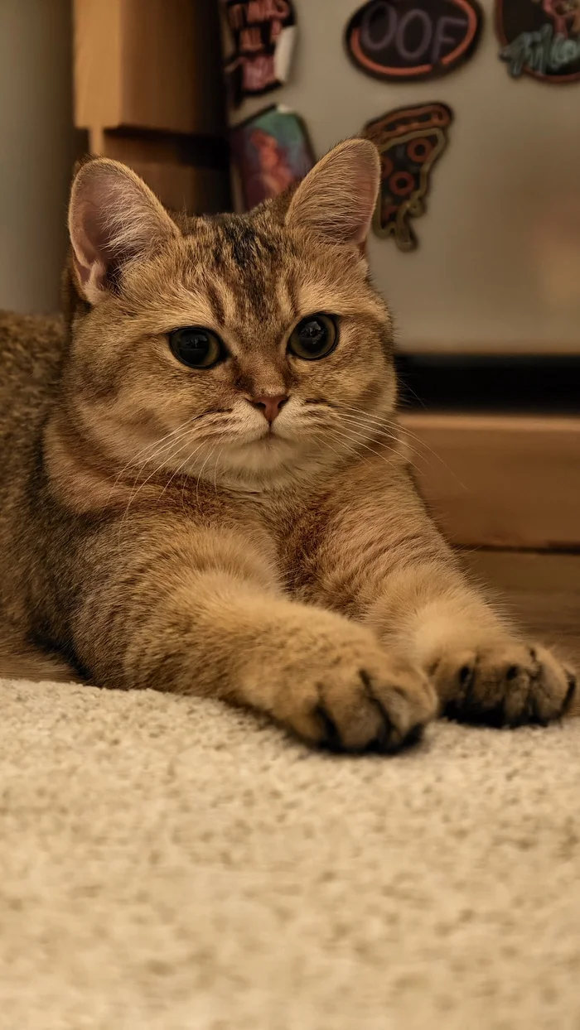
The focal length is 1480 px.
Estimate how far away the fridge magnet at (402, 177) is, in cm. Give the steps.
Edges: (442, 103), (399, 249)
Real span ~ 7.4 cm
Apparent span = sqrt((442 - 399)**2 + (249 - 103)**2) = 152 px
Depth = focal length * real span / apparent span = 1480 * 7.4 / 152 = 72.1 cm
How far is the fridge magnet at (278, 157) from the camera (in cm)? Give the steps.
Edges: (235, 171), (308, 134)
Real span ~ 4.2 cm
Apparent span = sqrt((308 - 235)**2 + (171 - 134)**2) = 82 px
Depth = focal length * real span / apparent span = 1480 * 4.2 / 82 = 75.8 cm
